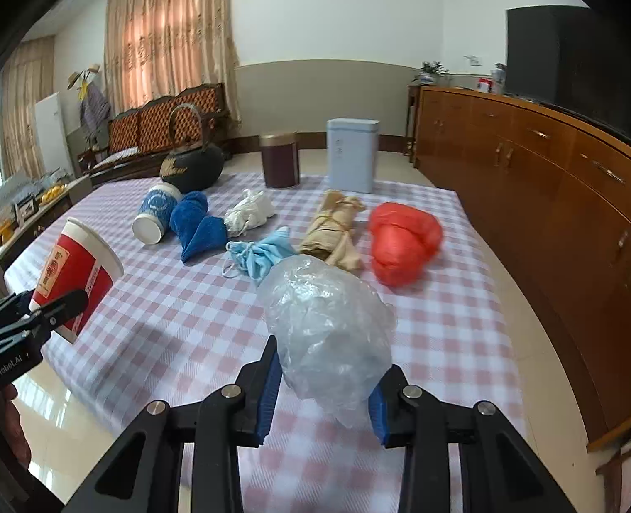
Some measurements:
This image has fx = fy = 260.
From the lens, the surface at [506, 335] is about 18.2 cm away.
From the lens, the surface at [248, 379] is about 8.0 cm away.
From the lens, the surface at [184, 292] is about 24.7 cm away.
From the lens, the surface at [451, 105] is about 126.6 cm away.
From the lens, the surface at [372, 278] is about 25.1 cm away.
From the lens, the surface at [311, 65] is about 195.0 cm away.
